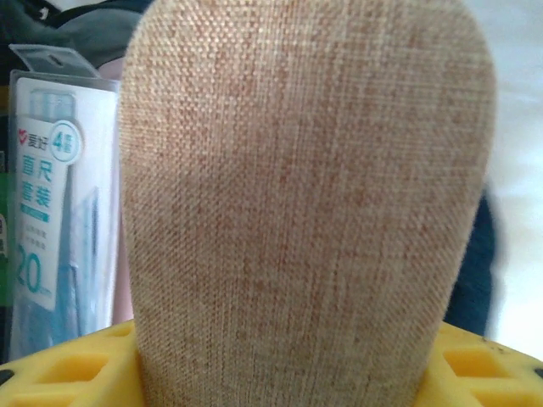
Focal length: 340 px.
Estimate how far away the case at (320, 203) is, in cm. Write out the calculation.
Real span: about 5.8 cm
Opposite edges: (124, 203), (477, 203)
Span in pixels = 477 - 124 = 353 px
Depth = focal length * real span / span in pixels = 340 * 5.8 / 353 = 5.6 cm
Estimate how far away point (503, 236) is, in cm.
17.3
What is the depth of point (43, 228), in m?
0.20
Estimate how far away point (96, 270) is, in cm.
19.7
